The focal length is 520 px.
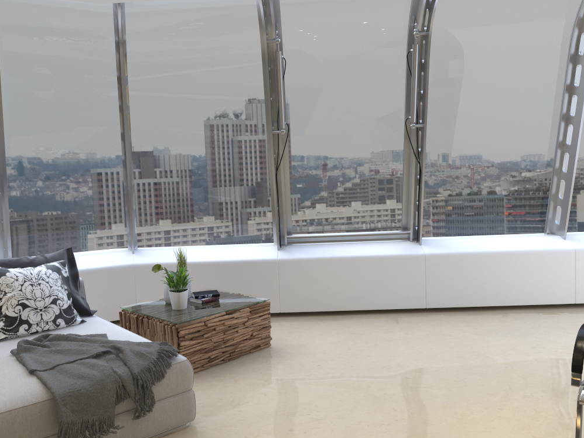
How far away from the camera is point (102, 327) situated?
373 cm

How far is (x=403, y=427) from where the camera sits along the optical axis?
3003 millimetres

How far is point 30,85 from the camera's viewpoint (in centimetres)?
499

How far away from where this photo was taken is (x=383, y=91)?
538cm

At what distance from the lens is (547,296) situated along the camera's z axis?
5.42 meters

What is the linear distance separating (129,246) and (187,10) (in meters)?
2.68

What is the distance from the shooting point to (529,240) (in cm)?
559

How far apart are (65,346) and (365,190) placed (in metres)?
3.57

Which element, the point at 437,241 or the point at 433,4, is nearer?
the point at 433,4

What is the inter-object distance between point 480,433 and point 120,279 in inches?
153

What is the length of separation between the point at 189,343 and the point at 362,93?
3.07 m

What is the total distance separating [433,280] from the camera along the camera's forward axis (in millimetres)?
5448

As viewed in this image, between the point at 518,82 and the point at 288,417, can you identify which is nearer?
the point at 288,417

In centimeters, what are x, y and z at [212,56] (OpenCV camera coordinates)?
(-81, -165, 528)

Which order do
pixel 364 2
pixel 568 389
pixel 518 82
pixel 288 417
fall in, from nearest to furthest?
pixel 288 417 → pixel 568 389 → pixel 364 2 → pixel 518 82

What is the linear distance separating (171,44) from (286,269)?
258 cm

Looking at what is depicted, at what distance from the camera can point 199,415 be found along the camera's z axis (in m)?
3.26

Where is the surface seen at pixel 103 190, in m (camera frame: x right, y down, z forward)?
(-2.06, -0.32, 5.67)

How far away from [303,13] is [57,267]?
3196 millimetres

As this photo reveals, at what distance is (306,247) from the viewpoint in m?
5.72

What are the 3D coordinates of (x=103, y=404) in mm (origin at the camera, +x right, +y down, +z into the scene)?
(-969, 953, 2666)

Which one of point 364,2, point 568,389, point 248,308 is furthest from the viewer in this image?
point 364,2

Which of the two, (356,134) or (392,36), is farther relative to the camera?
(356,134)
